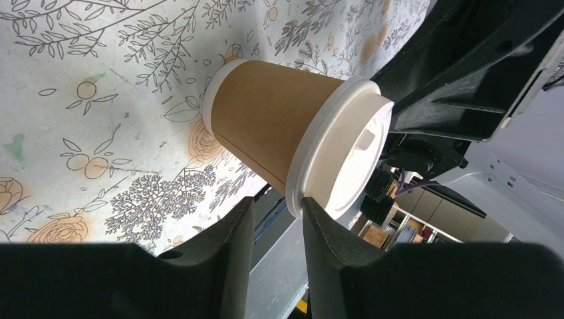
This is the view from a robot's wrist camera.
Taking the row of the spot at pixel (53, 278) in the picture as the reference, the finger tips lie above it.
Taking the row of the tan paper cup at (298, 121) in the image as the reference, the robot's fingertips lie below it.
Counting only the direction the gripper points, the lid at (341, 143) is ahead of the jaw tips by 0.01 meters.
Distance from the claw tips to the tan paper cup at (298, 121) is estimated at 0.04 meters.
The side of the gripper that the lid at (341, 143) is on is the right.
